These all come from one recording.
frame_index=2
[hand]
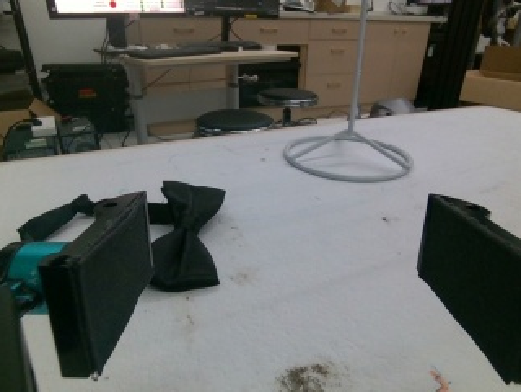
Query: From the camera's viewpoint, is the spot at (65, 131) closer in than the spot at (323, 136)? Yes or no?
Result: no
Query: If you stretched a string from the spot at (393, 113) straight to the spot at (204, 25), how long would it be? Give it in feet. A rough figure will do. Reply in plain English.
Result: Around 5 feet, point to point.
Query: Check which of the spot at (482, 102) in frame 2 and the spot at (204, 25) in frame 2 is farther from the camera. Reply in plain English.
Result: The spot at (204, 25) in frame 2, I'd say.
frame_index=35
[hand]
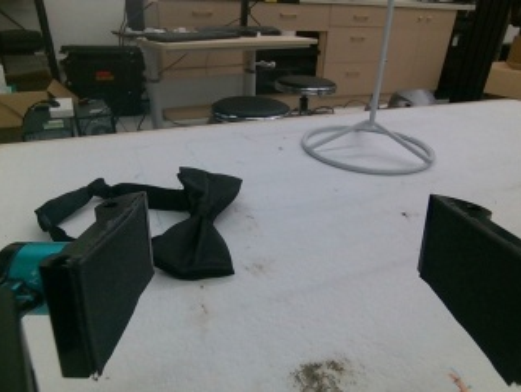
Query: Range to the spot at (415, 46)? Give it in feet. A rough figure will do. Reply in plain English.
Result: Around 10 feet.
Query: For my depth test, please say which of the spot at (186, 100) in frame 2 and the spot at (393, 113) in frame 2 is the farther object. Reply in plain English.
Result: That would be the spot at (393, 113) in frame 2.
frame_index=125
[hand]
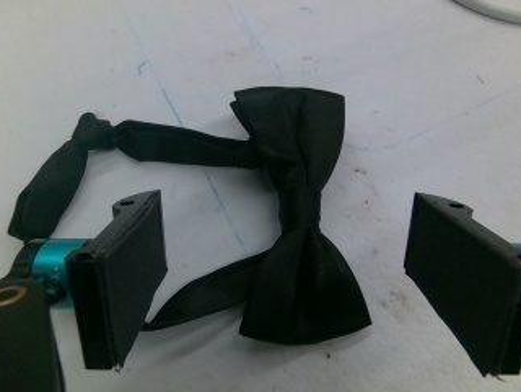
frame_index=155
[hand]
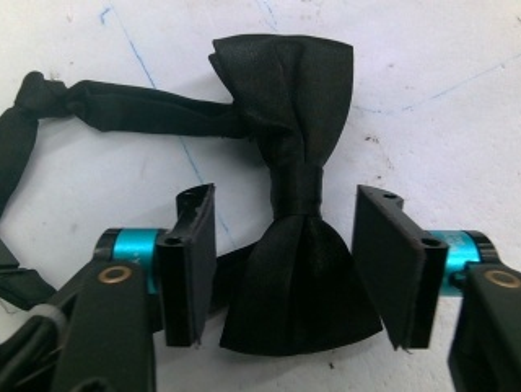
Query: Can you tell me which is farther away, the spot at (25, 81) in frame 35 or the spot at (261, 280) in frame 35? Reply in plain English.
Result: That's the spot at (25, 81) in frame 35.
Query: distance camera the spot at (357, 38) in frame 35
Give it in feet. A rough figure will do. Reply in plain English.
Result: Estimated at 10 feet.
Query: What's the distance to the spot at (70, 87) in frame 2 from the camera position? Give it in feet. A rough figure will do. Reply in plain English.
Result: Estimated at 8 feet.
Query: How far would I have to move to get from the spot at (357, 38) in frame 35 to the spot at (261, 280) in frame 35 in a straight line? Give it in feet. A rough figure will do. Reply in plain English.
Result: Looks like 10 feet.
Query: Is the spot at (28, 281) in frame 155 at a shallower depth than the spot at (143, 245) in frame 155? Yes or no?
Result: no
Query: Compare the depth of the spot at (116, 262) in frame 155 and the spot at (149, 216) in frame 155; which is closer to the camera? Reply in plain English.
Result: The closer one is the spot at (116, 262) in frame 155.
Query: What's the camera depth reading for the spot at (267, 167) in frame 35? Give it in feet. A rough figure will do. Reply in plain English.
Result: The camera is 1 foot from the spot at (267, 167) in frame 35.
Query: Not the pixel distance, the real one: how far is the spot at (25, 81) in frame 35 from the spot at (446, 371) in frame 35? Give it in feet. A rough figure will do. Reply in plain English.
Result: 9 feet or so.
